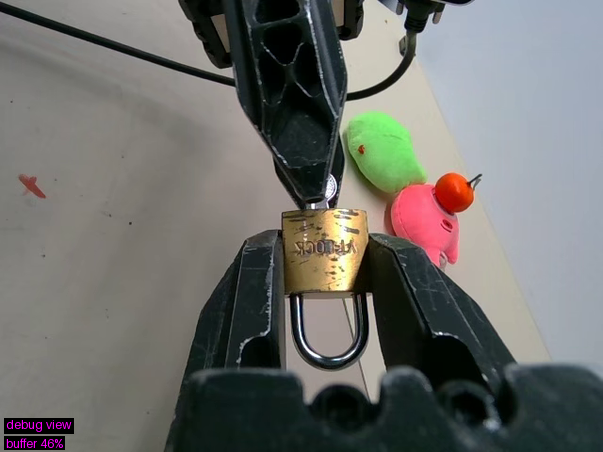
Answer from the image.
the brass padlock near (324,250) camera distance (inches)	4
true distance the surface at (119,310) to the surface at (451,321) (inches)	7
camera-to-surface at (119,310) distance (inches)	8
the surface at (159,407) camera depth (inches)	7
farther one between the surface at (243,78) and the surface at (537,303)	surface at (537,303)
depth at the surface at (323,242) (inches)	4
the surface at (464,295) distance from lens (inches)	3
